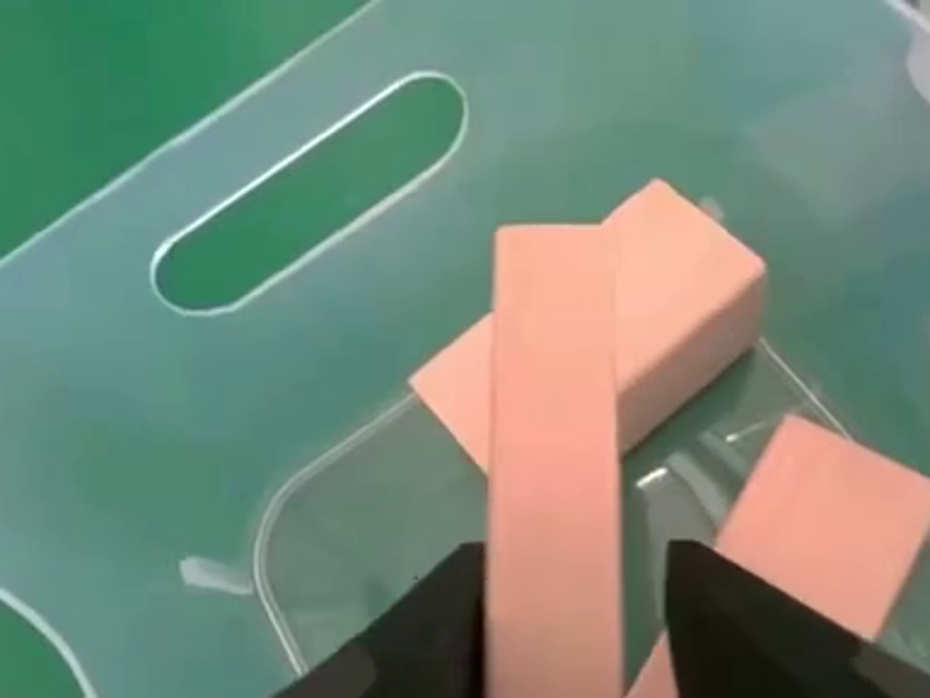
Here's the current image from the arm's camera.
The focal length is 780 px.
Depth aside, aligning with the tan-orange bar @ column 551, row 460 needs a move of 0.4 cm left and 2.0 cm up.
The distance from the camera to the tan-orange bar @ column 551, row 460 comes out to 9.4 cm.
